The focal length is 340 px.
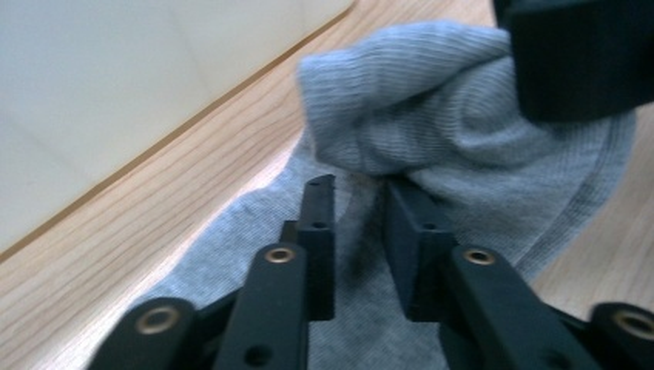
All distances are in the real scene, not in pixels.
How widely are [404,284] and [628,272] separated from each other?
0.082 metres

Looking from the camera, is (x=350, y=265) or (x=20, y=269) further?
(x=20, y=269)

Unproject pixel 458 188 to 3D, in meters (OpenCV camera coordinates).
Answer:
(0.030, 0.001, 0.076)

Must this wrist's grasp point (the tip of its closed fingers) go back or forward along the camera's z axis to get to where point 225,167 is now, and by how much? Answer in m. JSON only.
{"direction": "forward", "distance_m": 0.021}

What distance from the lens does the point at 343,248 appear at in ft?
0.321

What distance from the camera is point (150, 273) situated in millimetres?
113

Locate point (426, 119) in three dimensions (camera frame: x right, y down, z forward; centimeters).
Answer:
(2.1, -1.4, 7.0)

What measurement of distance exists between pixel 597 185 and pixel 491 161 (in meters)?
0.020

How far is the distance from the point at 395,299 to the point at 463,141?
4.7 cm

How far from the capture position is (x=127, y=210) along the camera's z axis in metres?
0.127

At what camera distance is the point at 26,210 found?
112mm

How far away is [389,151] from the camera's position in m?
0.076

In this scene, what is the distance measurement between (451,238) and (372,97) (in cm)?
3.3

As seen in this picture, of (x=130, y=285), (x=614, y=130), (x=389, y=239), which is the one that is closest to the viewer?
(x=614, y=130)

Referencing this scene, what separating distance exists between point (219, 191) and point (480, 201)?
0.093 m

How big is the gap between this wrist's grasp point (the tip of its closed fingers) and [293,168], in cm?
2.5

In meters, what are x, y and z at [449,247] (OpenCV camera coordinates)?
(0.025, 0.013, 0.069)

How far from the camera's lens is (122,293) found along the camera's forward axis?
0.110 meters

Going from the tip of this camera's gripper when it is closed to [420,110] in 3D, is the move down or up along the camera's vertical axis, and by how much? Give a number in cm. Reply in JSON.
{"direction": "up", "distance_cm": 2.3}

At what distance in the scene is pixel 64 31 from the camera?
0.091 m

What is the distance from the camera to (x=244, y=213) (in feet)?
0.340

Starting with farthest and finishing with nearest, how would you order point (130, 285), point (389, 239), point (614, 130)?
point (130, 285), point (389, 239), point (614, 130)

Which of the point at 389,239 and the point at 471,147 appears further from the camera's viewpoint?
the point at 389,239

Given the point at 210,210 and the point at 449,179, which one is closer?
the point at 449,179

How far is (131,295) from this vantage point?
11.0cm

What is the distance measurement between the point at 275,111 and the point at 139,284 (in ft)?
0.281

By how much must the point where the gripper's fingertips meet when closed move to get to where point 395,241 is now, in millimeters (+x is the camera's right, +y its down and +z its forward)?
(7, 6, -31)
